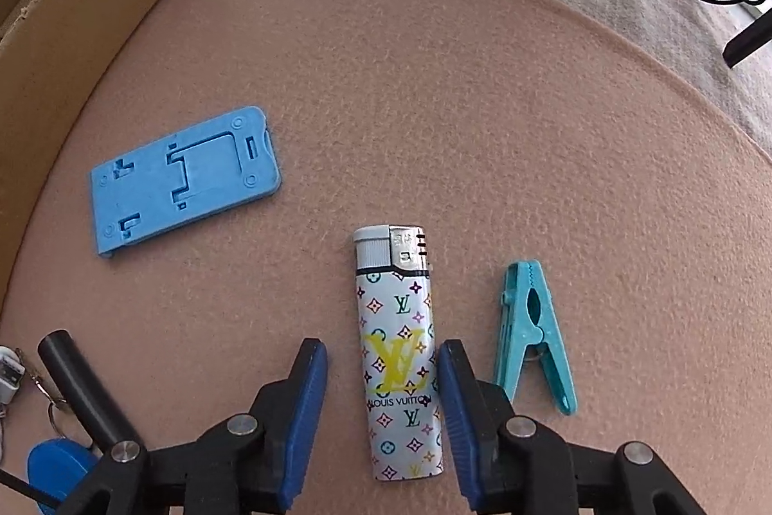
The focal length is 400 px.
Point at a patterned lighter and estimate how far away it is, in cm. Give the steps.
Position in the image: (394, 303)
Opposite edges: (361, 355), (433, 349)
Apparent size = √((433 − 361)² + (355 − 349)²) = 72 px
Real size ≈ 2.3 cm
Depth = focal length × real size ÷ apparent size = 400 × 2.3 ÷ 72 = 12.8 cm
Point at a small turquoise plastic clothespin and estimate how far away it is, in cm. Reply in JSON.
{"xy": [526, 320], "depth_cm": 12.0}
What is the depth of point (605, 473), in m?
0.064
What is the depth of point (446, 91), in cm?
14.7
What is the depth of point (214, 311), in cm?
12.8
